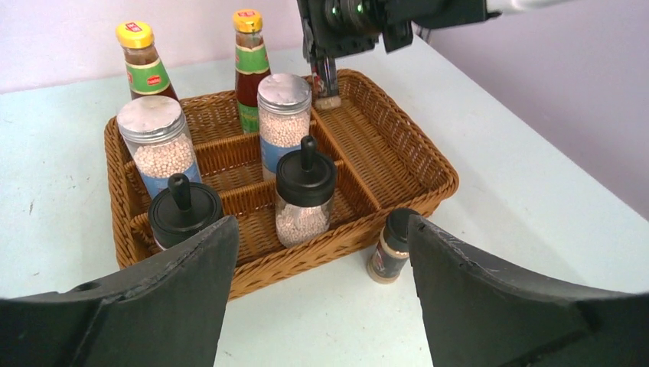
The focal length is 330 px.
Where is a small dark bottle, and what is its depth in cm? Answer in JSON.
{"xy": [388, 259], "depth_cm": 34.8}
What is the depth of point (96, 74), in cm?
58.0
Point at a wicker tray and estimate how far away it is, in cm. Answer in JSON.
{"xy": [397, 173], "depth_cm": 49.0}
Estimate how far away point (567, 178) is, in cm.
53.3
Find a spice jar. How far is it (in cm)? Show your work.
Pixel: (307, 173)
Edges: (277, 190), (333, 192)
Size in the image = √((333 − 277)² + (192 − 190)²) = 56 px
True size ≈ 5.6 cm
Distance = focal length × true size / size in the image = 330 × 5.6 / 56 = 33.0 cm
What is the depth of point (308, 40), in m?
0.390
